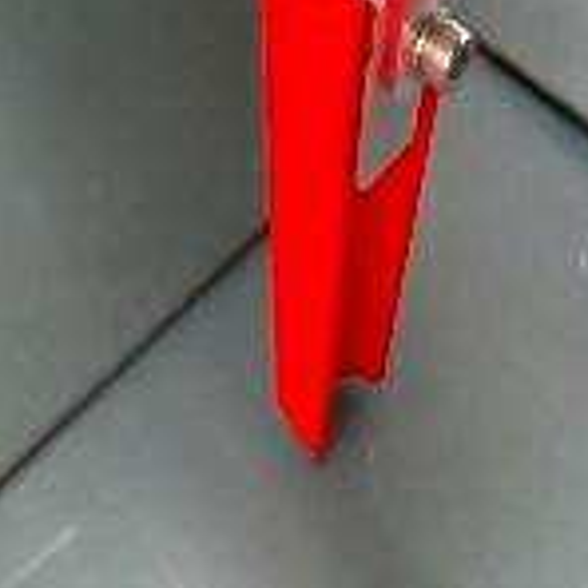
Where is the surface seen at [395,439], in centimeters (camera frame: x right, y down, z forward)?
(4.0, 4.2, 24.6)

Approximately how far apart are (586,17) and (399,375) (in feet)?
0.563

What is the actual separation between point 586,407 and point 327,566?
0.114m

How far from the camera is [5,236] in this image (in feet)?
0.749

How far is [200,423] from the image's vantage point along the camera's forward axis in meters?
0.251

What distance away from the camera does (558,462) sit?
9.49 inches

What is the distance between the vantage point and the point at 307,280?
0.185 metres

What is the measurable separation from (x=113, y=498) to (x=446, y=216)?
173 mm

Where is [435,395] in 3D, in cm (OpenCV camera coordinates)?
(5.7, 3.0, 25.4)

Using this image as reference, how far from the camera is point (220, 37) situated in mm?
265

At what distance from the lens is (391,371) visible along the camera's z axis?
25.9 cm

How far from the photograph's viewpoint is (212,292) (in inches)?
10.89

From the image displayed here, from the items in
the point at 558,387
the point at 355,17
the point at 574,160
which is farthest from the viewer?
the point at 574,160

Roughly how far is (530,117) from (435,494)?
165 mm

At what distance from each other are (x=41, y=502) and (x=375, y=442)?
0.420 ft

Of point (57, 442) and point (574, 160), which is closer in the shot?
point (57, 442)

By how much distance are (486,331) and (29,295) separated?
184 millimetres

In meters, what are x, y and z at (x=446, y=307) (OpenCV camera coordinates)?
(0.067, 0.004, 0.272)

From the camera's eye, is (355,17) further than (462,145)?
No

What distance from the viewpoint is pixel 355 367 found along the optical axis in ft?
0.790

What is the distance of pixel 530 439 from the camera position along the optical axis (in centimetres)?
24.5

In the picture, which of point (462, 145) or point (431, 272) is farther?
point (462, 145)

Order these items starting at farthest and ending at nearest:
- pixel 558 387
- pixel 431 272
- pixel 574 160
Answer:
pixel 574 160, pixel 431 272, pixel 558 387
